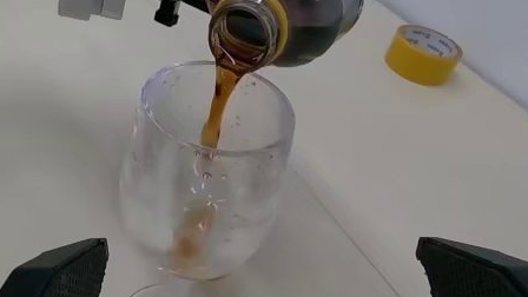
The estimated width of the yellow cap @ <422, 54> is 8.1 cm.
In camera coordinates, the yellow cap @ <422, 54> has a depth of 56.6 cm.
